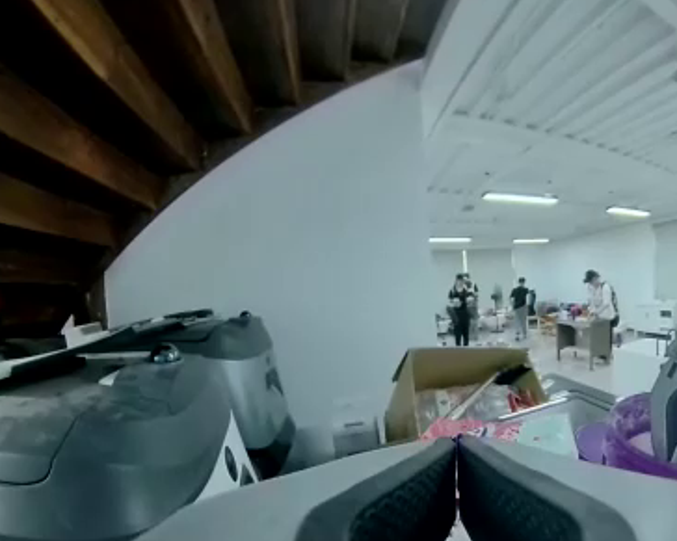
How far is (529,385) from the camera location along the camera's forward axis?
2.868ft

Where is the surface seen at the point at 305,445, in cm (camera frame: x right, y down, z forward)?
(-18.4, 74.5, 114.5)

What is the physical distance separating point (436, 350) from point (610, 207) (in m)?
4.825

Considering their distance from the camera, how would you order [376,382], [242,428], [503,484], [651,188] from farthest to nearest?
[651,188] → [376,382] → [242,428] → [503,484]

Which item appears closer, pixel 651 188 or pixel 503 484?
pixel 503 484

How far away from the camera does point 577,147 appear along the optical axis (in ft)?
6.930

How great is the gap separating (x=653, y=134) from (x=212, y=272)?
148.68 inches

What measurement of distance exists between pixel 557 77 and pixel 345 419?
97.77 inches

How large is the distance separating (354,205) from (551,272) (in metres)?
5.129

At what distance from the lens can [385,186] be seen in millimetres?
1470

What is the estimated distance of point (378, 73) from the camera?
1.424 m

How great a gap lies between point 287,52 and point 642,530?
139.7 centimetres

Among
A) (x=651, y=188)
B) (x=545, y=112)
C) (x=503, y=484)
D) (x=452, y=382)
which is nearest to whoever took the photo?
(x=503, y=484)

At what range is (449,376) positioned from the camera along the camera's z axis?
3.225ft

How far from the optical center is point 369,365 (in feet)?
4.571

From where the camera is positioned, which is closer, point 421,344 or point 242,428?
point 242,428

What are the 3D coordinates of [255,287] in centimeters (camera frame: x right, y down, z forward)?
(-39.2, 7.5, 139.9)

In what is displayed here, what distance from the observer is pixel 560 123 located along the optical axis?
187.9 centimetres

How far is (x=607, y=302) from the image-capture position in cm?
294.8

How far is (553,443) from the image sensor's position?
0.262 meters

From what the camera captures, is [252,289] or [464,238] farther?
[464,238]

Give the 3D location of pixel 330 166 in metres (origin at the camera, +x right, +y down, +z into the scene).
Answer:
(-0.059, -0.525, 1.450)

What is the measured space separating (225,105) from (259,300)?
0.848m
